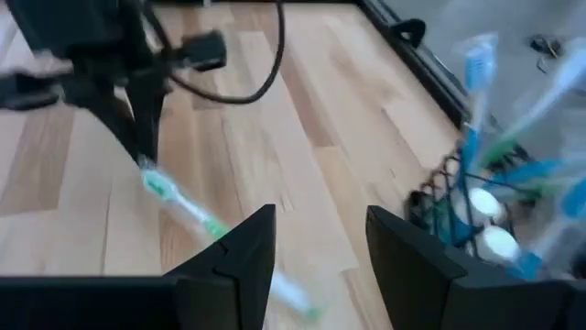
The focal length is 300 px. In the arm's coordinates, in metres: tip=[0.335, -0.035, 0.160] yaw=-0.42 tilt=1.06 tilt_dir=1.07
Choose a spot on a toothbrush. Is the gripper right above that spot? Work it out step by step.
Toothbrush: at (287, 292)
Where the gripper would land: (278, 323)
Offset right in the image ≈ 0.008 m
Offset up in the image ≈ 0.024 m
Image right, in the arm's axes = (cos(yaw), sin(yaw)) = (cos(-0.42), sin(-0.42)) = (0.913, -0.408)
Image up, in the arm's axes = (-sin(yaw), cos(yaw)) = (0.408, 0.913)
Move = offset right · image right + offset up · image up = 0.008 · (0.913, -0.408) + 0.024 · (0.408, 0.913) = (0.017, 0.019) m
Goal = tip + move = (0.335, -0.035) + (0.017, 0.019) = (0.352, -0.016) m
Length of the move = √(0.017² + 0.019²) = 0.025 m
Lined up (within 0.02 m)? 0.025 ≥ 0.02, so no
